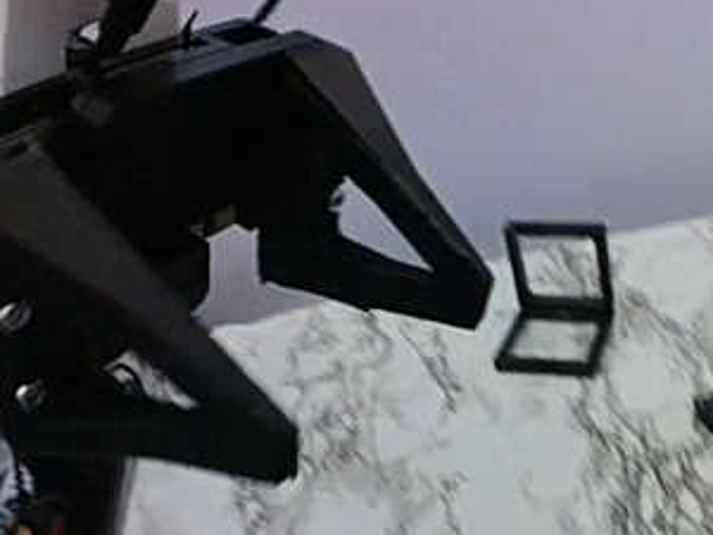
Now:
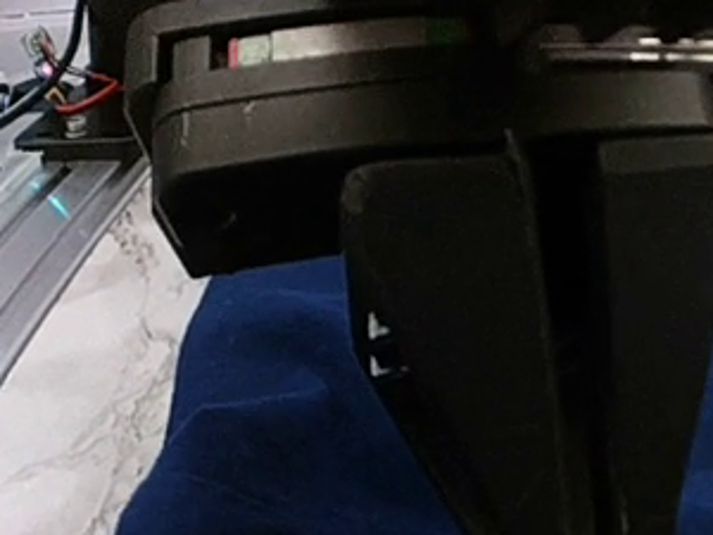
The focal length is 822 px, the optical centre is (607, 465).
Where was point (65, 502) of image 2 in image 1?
out of view
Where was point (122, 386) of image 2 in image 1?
out of view
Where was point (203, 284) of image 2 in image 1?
out of view
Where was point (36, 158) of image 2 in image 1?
out of view
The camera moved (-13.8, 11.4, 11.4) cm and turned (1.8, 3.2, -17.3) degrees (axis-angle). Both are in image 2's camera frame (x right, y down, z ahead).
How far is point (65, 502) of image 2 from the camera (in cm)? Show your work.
In image 1: out of view, so can't triangulate
Estimated depth ≈ 16.6 cm
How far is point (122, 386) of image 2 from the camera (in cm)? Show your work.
In image 1: out of view, so can't triangulate
Estimated depth ≈ 19.7 cm
